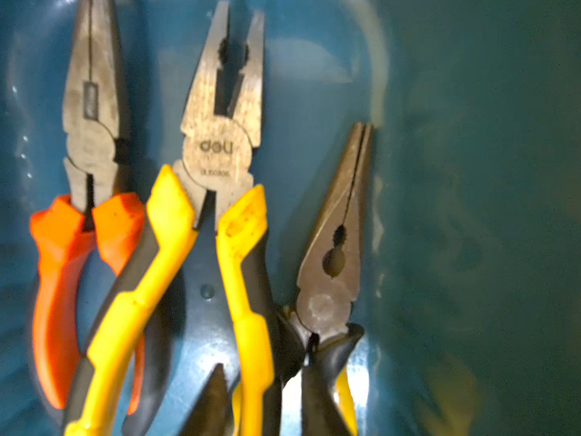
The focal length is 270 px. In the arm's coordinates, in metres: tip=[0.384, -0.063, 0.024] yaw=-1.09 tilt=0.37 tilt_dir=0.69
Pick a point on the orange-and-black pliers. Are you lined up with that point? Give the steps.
Orange-and-black pliers: pixel (94, 218)
Where the gripper would land: (259, 378)
Error right in the picture ~ -0.056 m
Error up in the picture ~ 0.053 m
Picture right, in the arm's axes = (cos(yaw), sin(yaw)) = (cos(-1.09), sin(-1.09)) = (0.462, -0.887)
Picture up, in the arm's axes = (-sin(yaw), cos(yaw)) = (0.887, 0.462)
Move = error right * picture right + error up * picture up = -0.056 * (0.462, -0.887) + 0.053 * (0.887, 0.462) = (0.021, 0.074) m
Target = tip + move = (0.384, -0.063) + (0.021, 0.074) = (0.405, 0.011) m
Length of the move = sqrt(0.021**2 + 0.074**2) = 0.077 m
Lined up (within 0.02 m)? 0.077 >= 0.02, so no
